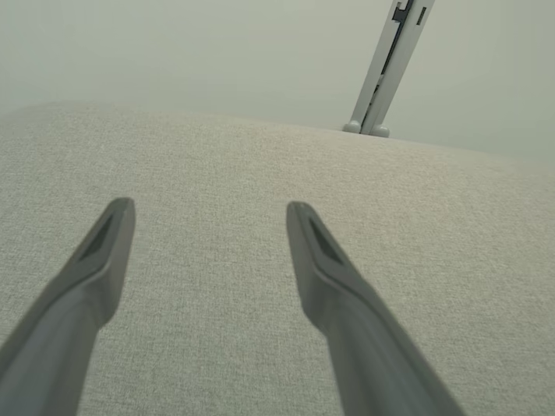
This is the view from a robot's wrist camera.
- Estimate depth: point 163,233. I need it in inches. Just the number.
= 11.9
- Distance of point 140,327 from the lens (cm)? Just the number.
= 23.9
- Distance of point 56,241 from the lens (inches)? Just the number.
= 10.7
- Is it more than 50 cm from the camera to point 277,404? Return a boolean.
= false
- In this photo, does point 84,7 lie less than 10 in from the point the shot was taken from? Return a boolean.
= false
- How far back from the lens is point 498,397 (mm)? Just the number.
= 274
